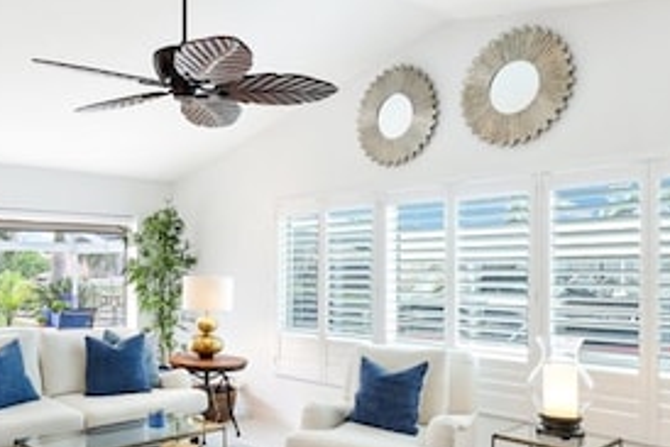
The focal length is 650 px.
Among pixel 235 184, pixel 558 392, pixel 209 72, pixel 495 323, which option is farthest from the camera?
pixel 235 184

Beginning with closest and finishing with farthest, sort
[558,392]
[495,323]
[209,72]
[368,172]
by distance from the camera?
[209,72] → [558,392] → [495,323] → [368,172]

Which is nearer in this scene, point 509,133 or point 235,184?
point 509,133

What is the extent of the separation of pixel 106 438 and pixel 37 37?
7.83 feet

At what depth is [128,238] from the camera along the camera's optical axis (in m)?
6.45

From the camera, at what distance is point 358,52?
15.8 ft

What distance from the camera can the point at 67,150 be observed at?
536 centimetres

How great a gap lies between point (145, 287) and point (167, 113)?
1865 mm

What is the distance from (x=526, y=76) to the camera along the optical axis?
14.1 ft

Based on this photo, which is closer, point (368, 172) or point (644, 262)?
point (644, 262)

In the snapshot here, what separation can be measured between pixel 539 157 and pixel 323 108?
186cm

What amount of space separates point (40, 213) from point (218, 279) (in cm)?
197

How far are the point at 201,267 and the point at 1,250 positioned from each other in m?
1.90

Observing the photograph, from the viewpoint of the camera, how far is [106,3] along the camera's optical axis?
11.7ft

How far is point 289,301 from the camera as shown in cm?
554

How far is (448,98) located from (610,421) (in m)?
2.24

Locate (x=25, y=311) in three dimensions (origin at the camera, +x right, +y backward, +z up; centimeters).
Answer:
(-300, -584, -85)

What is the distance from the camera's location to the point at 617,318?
3809 mm

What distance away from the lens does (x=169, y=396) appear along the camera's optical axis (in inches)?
177

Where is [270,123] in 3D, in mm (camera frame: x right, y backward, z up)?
(-602, -5708, 850)

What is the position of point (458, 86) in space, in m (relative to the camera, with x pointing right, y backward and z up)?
(0.77, -4.59, 0.88)

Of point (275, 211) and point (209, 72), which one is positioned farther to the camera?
point (275, 211)

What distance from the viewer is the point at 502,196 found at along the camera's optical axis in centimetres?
432
